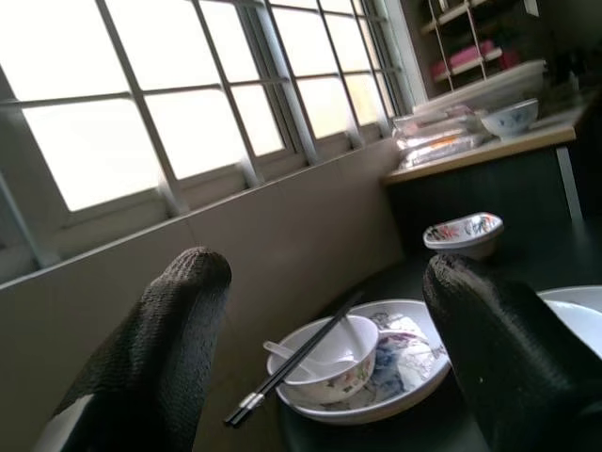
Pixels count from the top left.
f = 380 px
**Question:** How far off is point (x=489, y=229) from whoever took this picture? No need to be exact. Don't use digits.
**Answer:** sixty-eight centimetres

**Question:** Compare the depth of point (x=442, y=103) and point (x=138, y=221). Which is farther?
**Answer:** point (x=442, y=103)

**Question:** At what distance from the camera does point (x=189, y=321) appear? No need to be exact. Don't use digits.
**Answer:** seven centimetres

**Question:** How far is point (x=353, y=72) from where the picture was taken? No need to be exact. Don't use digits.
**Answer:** one hundred five centimetres

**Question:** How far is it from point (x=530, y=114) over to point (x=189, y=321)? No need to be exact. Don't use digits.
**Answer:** ninety centimetres

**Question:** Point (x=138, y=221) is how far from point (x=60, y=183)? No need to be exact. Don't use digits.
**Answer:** eleven centimetres

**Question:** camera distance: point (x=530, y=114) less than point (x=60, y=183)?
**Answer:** no

